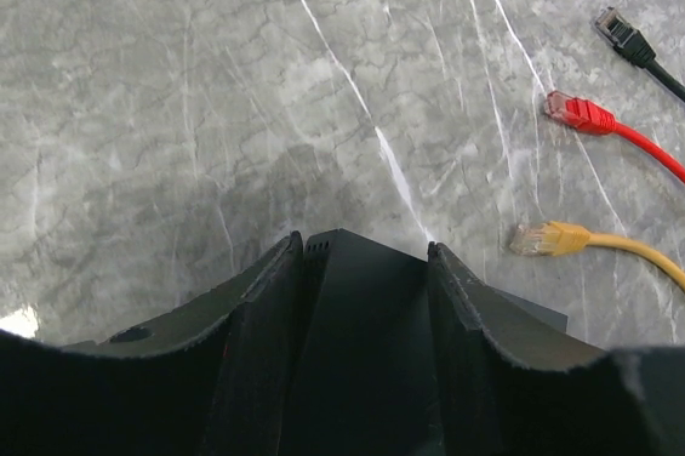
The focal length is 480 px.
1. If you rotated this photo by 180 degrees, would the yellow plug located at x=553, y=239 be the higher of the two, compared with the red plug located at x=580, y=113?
Yes
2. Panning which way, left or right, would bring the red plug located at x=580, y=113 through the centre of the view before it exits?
Right
